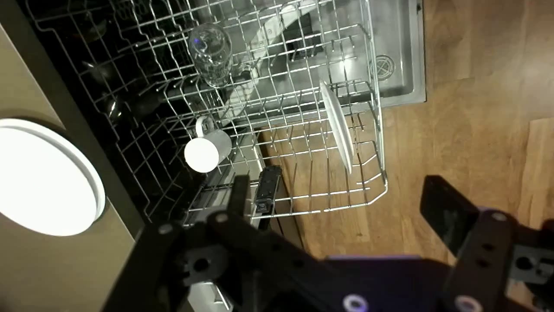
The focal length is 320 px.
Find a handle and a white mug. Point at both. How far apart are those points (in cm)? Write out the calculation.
Handle: at (202, 118), depth ≈ 72.1 cm
White mug: at (208, 147), depth ≈ 69.9 cm
Gap in the image plane ≈ 7.0 cm
Depth gap = 72.1 − 69.9 = 2.2 cm
Straight-line distance = √(gap in the image plane² + depth gap²) = √(7.0² + 2.2²) = 7.3 cm
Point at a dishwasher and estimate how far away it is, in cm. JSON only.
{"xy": [114, 40], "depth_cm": 69.3}
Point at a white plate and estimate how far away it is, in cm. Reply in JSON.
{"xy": [46, 198], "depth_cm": 49.2}
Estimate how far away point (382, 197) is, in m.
1.55
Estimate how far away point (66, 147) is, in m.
0.45
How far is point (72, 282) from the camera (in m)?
0.66
